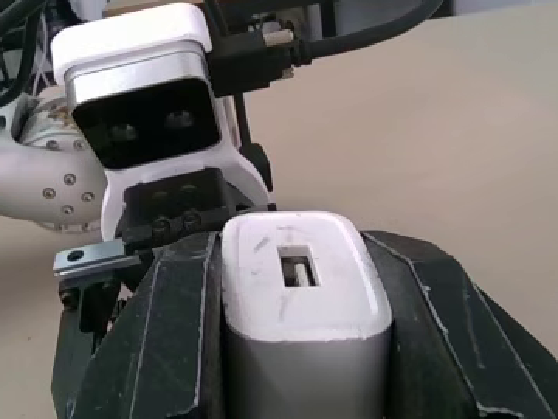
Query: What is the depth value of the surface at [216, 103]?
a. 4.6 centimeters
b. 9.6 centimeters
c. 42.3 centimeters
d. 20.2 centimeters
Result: d
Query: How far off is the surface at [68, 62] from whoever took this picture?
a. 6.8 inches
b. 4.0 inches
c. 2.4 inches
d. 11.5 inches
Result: a
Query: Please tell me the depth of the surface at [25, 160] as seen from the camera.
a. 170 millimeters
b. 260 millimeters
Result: b
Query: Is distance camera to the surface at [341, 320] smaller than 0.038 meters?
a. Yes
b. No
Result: b
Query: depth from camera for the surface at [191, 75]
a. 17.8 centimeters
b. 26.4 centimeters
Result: a
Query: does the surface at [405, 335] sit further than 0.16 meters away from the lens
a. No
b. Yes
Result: a
